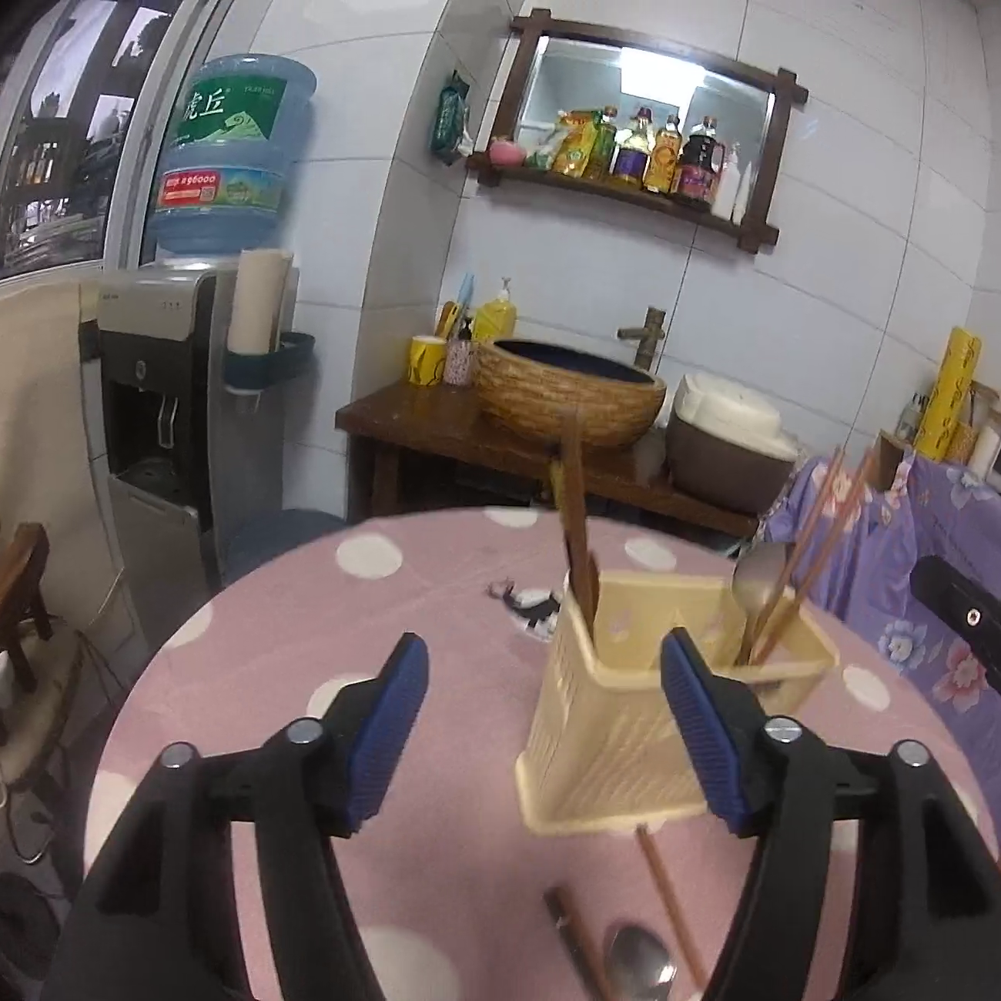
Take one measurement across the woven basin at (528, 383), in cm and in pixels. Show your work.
True span ≈ 33.7 cm
Edges: (477, 374), (654, 418)
Span in the image = √((654 - 477)² + (418 - 374)²) = 182 px
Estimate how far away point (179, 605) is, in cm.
78.4
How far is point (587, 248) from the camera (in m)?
1.031
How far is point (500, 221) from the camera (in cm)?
102.2
